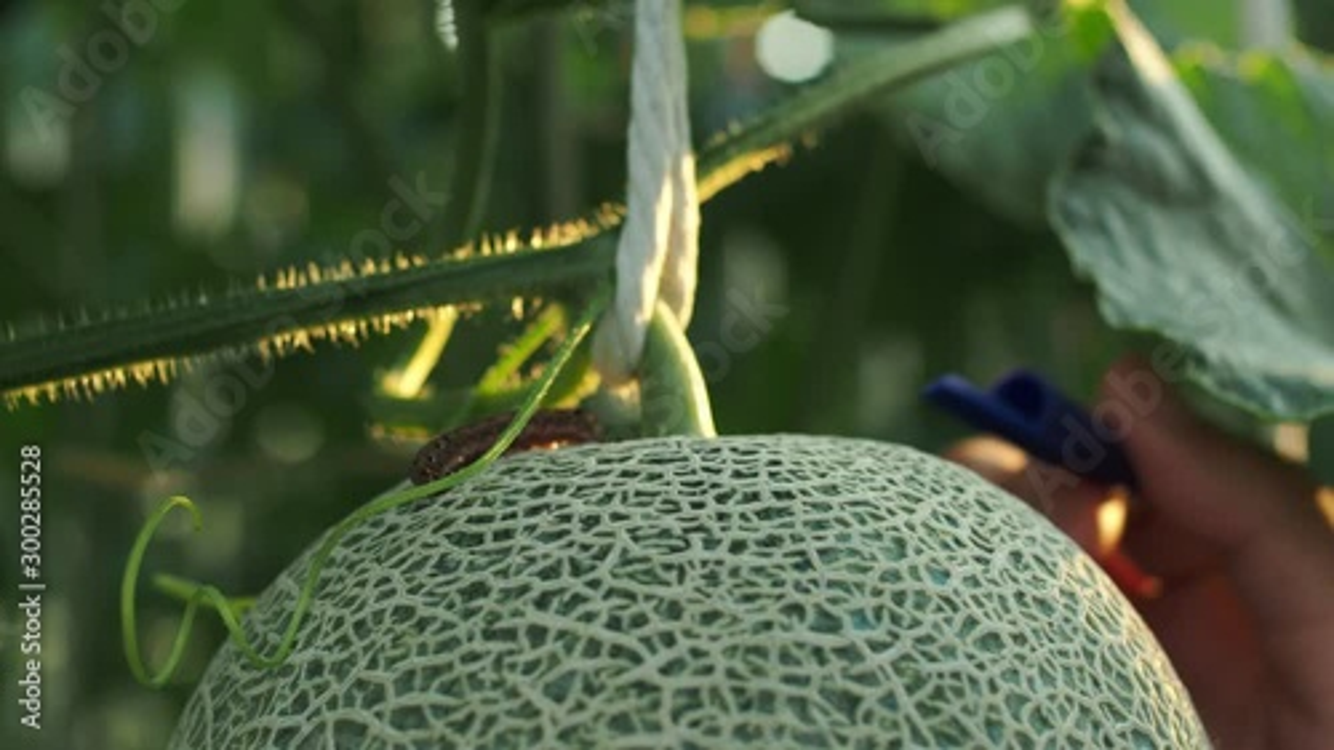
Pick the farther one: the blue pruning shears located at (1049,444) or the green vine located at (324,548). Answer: The blue pruning shears
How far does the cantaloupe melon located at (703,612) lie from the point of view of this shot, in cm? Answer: ~36.5 centimeters
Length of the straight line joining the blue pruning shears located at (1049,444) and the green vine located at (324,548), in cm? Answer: ~14.8 centimeters
